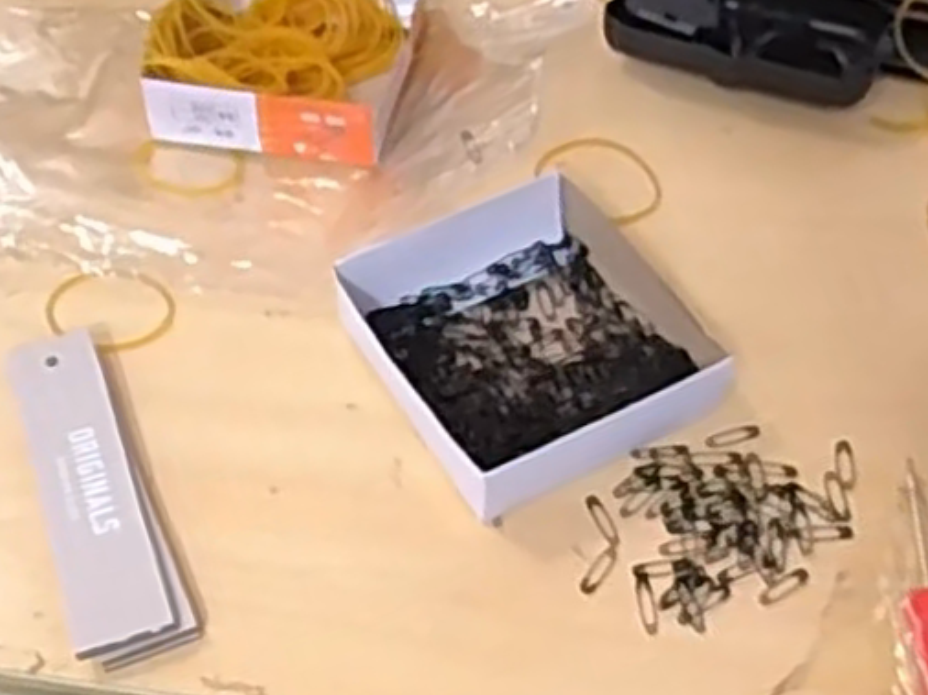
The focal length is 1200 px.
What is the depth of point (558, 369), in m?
0.412
